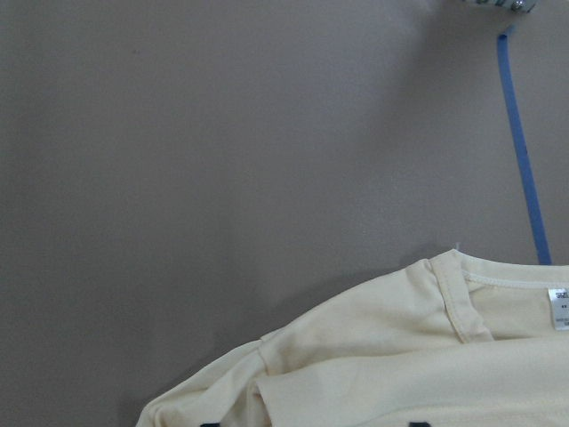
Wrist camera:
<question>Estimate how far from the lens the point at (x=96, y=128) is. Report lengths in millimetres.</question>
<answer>I'd say 248 millimetres.</answer>
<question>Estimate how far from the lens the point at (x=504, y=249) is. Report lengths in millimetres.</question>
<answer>I'd say 272 millimetres.</answer>
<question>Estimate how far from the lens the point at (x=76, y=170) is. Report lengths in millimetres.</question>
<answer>I'd say 238 millimetres.</answer>
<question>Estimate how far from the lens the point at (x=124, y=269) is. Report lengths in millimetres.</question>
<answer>I'd say 224 millimetres.</answer>
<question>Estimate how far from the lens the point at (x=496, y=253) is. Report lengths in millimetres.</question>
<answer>I'd say 270 millimetres.</answer>
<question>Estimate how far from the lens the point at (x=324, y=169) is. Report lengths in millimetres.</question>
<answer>I'd say 267 millimetres.</answer>
